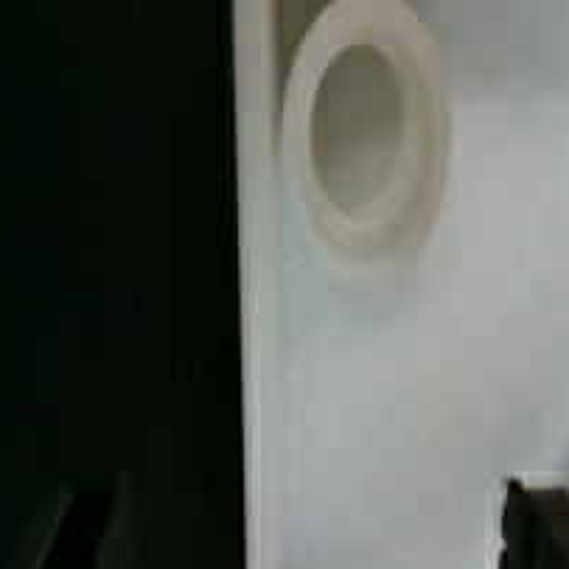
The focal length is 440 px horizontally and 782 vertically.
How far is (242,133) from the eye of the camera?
9.5 cm

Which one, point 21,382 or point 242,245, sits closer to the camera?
point 242,245

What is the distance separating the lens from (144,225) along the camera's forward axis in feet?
0.419

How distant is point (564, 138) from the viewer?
4.36 inches

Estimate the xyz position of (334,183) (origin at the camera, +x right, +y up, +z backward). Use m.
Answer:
(0.014, 0.015, -0.118)

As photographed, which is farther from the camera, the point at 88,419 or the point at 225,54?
the point at 88,419

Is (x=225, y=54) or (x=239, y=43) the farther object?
(x=225, y=54)

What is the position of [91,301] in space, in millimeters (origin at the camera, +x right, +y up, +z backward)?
(-58, -3, -133)

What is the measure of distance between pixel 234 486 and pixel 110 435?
4.0 centimetres

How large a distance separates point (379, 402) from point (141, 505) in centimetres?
7.7

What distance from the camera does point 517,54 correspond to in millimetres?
109

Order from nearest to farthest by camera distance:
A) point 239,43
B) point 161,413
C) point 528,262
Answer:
point 239,43
point 528,262
point 161,413

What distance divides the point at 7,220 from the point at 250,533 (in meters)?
0.089

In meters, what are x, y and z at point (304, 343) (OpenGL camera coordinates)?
(0.006, -0.010, -0.127)

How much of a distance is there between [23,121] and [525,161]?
0.136m

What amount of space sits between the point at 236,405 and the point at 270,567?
0.028 m

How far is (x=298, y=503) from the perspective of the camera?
13.4cm

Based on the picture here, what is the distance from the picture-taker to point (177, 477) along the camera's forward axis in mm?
139

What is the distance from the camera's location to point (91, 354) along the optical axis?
13.6 centimetres

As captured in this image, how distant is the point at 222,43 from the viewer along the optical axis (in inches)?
4.62

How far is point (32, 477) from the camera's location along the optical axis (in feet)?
0.477

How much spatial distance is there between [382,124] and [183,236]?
0.190ft

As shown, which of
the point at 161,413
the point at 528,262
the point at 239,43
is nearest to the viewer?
the point at 239,43
